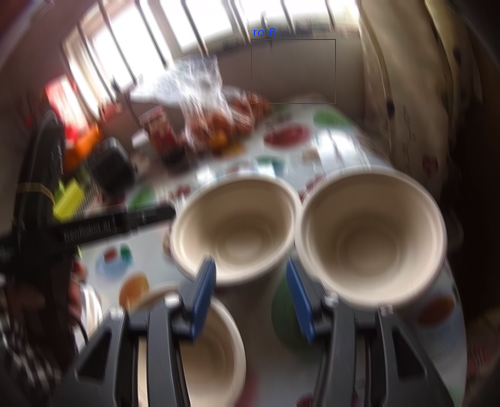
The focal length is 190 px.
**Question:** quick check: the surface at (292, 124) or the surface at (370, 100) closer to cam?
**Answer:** surface at (292, 124)

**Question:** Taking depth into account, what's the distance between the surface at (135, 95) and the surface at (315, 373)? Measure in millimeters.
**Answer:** 628

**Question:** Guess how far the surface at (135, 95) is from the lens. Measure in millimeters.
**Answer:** 376

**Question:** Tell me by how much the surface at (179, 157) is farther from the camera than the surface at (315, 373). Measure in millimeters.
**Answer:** 324

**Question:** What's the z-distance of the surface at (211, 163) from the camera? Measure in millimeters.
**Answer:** 373

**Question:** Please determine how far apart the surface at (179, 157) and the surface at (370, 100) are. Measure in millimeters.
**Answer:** 595

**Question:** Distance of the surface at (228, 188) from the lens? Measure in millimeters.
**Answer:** 224

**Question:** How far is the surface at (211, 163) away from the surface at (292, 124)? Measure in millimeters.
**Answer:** 192

